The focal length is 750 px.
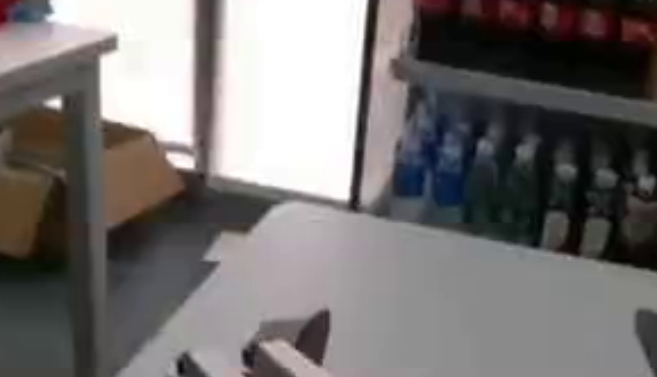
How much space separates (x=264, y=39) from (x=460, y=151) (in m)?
0.94

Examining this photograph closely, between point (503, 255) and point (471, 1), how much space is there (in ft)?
2.62

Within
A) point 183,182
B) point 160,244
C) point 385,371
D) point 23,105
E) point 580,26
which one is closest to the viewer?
point 385,371

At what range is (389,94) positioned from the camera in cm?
147.9

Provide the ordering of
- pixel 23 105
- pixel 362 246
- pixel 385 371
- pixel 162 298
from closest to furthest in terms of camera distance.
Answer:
pixel 385 371, pixel 362 246, pixel 23 105, pixel 162 298

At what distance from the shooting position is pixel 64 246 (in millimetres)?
2066

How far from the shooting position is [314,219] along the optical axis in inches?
24.56

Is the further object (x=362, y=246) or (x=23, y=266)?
(x=23, y=266)

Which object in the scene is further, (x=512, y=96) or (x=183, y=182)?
(x=183, y=182)

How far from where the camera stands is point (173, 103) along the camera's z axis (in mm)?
2324

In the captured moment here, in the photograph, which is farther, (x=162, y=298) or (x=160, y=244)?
(x=160, y=244)

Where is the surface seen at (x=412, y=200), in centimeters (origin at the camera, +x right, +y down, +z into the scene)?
(16.6, 2.3, 144.3)

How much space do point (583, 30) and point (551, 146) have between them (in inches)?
11.01

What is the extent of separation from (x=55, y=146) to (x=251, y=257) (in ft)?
6.25

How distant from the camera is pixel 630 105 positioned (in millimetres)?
1227

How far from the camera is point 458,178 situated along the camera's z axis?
1.39 m

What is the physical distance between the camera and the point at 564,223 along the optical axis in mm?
1352

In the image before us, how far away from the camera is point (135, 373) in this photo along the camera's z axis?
1.446 feet

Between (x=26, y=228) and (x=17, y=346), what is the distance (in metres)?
0.33

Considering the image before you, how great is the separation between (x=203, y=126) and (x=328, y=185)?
40.2cm

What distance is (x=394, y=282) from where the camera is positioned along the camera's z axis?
539 mm

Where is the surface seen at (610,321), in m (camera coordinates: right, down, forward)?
(0.196, 0.093, 0.505)

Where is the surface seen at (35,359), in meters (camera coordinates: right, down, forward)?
(-0.614, 0.363, 1.738)
